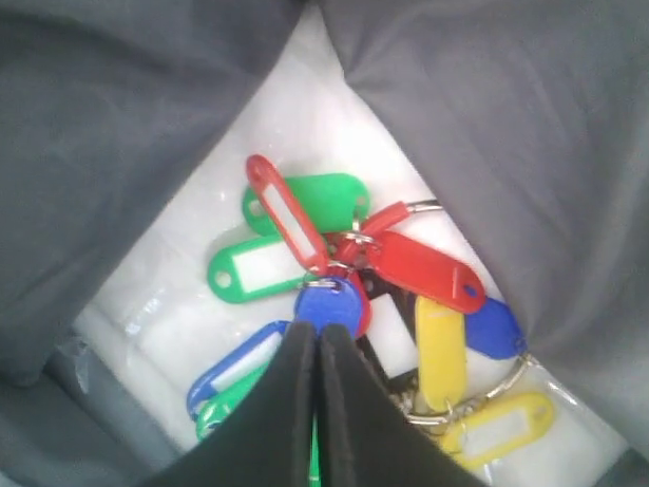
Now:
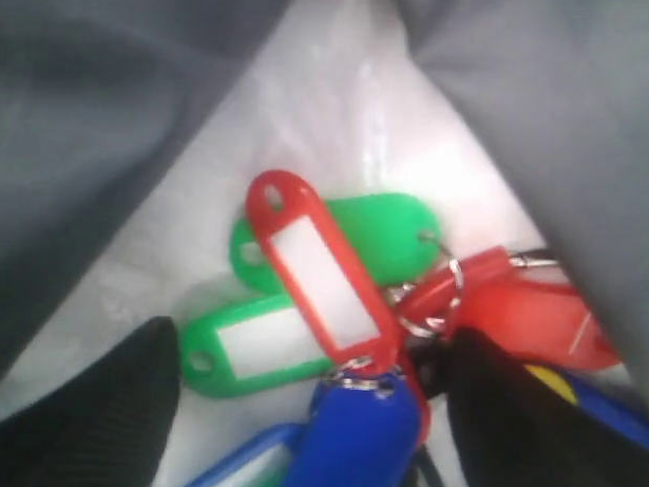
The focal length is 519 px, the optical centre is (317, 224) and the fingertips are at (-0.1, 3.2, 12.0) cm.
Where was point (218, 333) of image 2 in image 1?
[235, 260]
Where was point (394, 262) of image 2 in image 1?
[335, 219]
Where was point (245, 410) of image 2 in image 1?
[249, 313]
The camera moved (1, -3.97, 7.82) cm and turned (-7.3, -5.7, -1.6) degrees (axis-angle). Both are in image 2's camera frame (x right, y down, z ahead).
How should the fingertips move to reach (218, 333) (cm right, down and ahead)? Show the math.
Same point in image 1: (235, 260)
Lens distortion: small
Without the rotation = (235, 260) rotated by (7.3, 5.7, 1.6) degrees = (287, 192)
Parallax in y = 192 − 333 = -141 px
Pixels from centre = 192 − 224 = -32 px
Depth = (focal length × move down − pixels from centre × move ahead) ÷ parallax = (519 × (-3.97) − (-32) × 7.82) ÷ (-141) = (-2060.43 − (-250.24)) ÷ (-141) = -1810.19 ÷ (-141) = 12.8 cm
Right of the camera = (x − centre x) × depth ÷ focal length = (218 − 317) × 12.8 ÷ 519 = -2.4 cm
Down from the camera = (y − centre y) × depth ÷ focal length = (333 − 224) × 12.8 ÷ 519 = 2.7 cm
Offset = (right, down, depth) − fingertips = (-2.4, 2.7, 12.8) − (-0.1, 3.2, 12.0) = (-2.3, -0.5, 0.8) cm
Between the fingers? maybe
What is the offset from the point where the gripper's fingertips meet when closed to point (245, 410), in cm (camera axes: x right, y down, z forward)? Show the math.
Same point in image 1: (249, 313)
Lens distortion: small
Without the rotation = (249, 313) rotated by (7.3, 5.7, 1.6) degrees = (300, 244)
Parallax in y = 244 − 410 = -166 px
Pixels from centre = 244 − 224 = 20 px
Depth = (focal length × move down − pixels from centre × move ahead) ÷ parallax = (519 × (-3.97) − 20 × 7.82) ÷ (-166) = (-2060.43 − 156.4) ÷ (-166) = -2216.83 ÷ (-166) = 13.4 cm
Right of the camera = (x − centre x) × depth ÷ focal length = (245 − 317) × 13.4 ÷ 519 = -1.9 cm
Down from the camera = (y − centre y) × depth ÷ focal length = (410 − 224) × 13.4 ÷ 519 = 4.8 cm
Offset = (right, down, depth) − fingertips = (-1.9, 4.8, 13.4) − (-0.1, 3.2, 12.0) = (-1.8, 1.6, 1.4) cm
Between the fingers? no
